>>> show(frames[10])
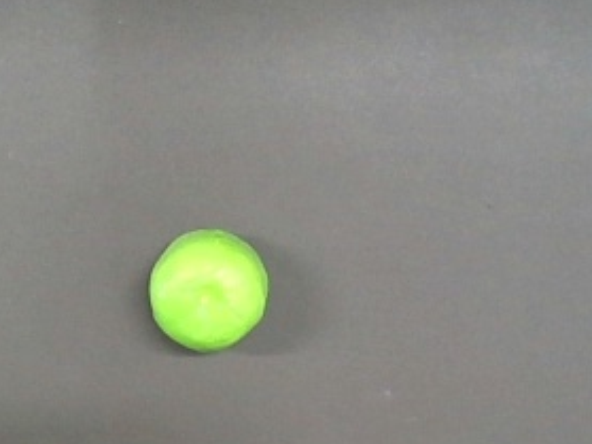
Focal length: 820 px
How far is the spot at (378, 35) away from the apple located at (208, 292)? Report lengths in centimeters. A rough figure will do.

21 centimeters.

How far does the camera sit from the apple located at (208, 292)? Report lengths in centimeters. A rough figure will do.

50 centimeters.

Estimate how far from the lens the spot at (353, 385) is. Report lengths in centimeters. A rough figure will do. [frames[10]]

58 centimeters.

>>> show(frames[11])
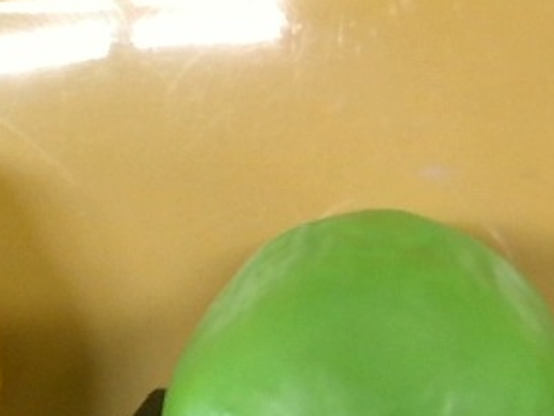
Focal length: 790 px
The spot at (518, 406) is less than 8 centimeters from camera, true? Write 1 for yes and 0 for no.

0

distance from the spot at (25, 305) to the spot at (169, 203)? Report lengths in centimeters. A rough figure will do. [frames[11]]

4 centimeters.

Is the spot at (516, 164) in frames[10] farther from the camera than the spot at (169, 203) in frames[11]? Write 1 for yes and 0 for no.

1

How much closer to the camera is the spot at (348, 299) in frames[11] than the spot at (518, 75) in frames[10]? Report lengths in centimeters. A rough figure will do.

45 centimeters.

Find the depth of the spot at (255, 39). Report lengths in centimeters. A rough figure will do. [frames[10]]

56 centimeters.

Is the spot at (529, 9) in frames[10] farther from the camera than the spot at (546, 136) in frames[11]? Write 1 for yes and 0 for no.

1

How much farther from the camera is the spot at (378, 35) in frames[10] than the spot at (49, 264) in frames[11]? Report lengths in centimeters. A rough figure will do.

36 centimeters.

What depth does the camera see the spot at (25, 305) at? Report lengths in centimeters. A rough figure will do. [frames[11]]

20 centimeters.

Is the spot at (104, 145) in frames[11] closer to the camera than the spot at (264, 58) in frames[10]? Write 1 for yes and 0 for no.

1

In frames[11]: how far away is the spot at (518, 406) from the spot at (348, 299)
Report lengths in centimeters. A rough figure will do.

3 centimeters.

